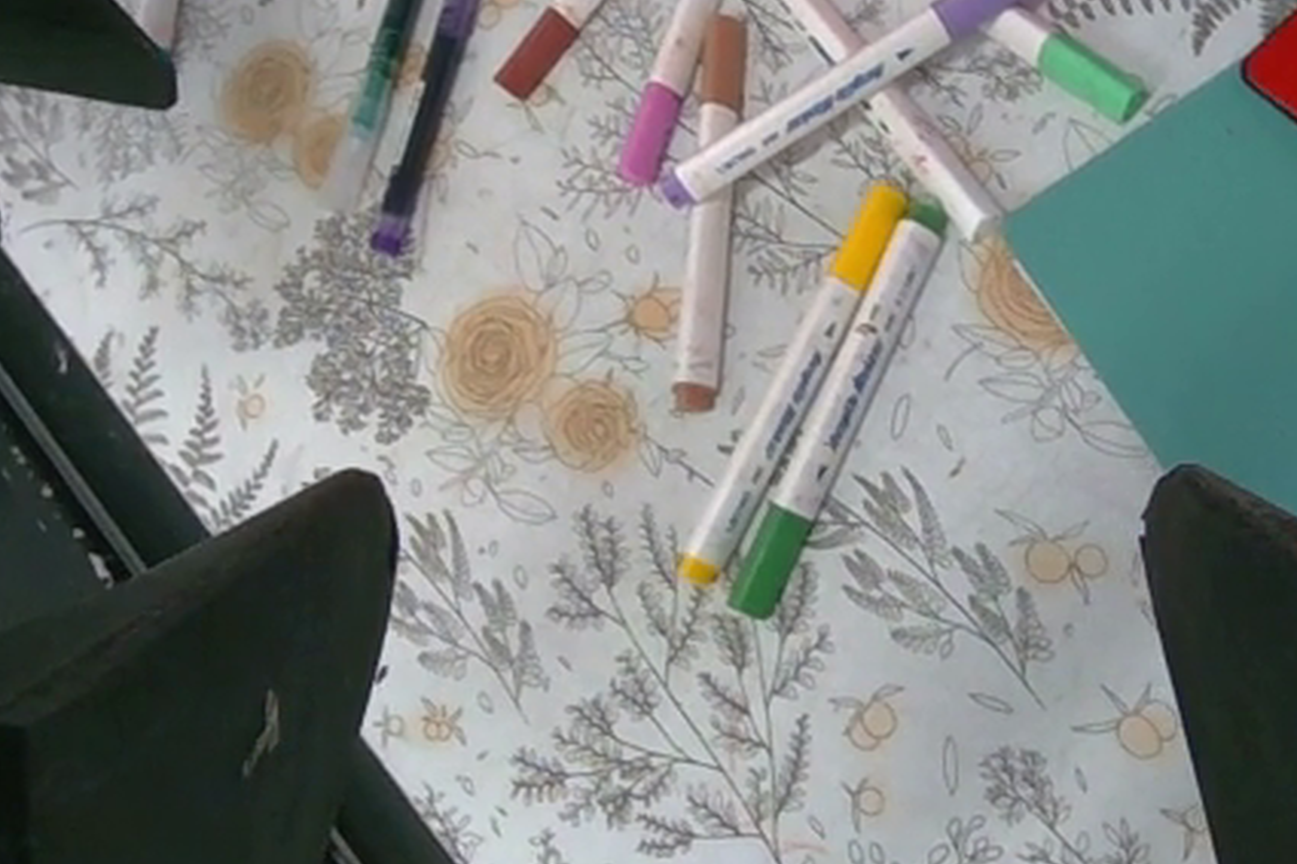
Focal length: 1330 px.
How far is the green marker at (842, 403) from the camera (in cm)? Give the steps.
Real size ≈ 12.3 cm
Edge pixels: (747, 611), (933, 207)
Size in the image = √((933 - 747)² + (611 - 207)²) = 445 px
Depth = focal length × real size / size in the image = 1330 × 12.3 / 445 = 36.8 cm
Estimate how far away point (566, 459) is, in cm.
39.3
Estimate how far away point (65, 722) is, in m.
0.081
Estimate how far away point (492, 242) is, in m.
0.422
